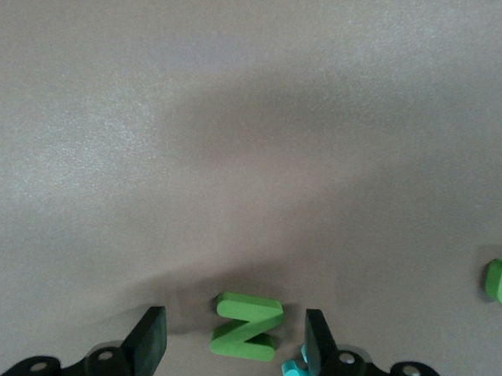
Operator question: is the small teal letter located at 296,372 to the gripper's left in this view? Write 1 for yes and 0 for no.
=> 0
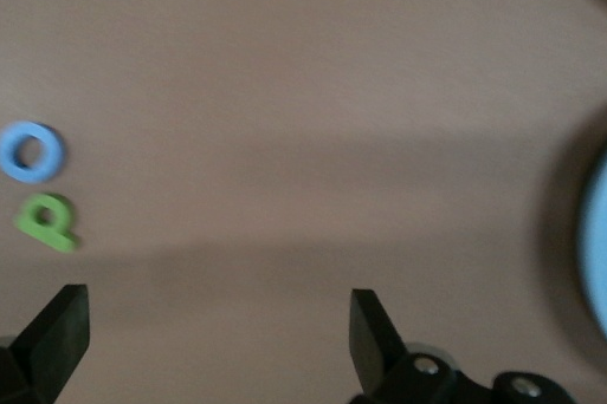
Operator question: is the green letter to the gripper's left in this view? Write 1 for yes and 0 for no.
=> 1
